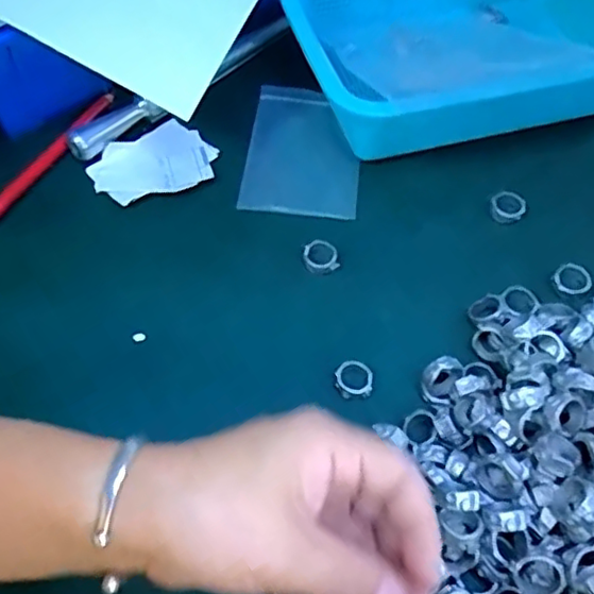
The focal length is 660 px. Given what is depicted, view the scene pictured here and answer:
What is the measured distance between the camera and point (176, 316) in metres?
0.401

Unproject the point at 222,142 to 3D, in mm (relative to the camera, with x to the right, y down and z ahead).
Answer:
(-54, -111, 476)

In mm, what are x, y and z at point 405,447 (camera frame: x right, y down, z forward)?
(57, 79, 343)

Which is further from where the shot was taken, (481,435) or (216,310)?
(216,310)

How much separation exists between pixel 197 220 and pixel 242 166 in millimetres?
54

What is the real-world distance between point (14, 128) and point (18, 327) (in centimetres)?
15.9

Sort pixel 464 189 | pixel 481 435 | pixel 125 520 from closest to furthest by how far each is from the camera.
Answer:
pixel 125 520 < pixel 481 435 < pixel 464 189

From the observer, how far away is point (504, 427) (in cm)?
33.6

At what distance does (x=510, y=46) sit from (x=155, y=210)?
27.3 centimetres

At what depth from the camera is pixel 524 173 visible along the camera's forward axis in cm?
46.4

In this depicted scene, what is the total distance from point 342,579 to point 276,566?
2.6 centimetres

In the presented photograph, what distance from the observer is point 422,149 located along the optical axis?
1.511ft

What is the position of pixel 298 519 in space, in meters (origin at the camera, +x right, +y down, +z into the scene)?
(0.000, 0.075, 0.220)

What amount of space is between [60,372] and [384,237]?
22.0 centimetres

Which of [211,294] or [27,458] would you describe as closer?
[27,458]

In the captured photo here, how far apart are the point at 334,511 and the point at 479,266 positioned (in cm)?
21.9

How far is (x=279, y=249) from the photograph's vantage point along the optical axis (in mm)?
424

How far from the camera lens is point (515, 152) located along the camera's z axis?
0.472 metres

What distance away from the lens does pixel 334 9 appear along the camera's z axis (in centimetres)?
50.2

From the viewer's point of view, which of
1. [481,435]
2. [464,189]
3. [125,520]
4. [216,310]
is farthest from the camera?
[464,189]

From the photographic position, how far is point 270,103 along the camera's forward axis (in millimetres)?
498

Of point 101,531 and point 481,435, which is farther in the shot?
point 481,435

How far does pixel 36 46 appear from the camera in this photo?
0.437 meters
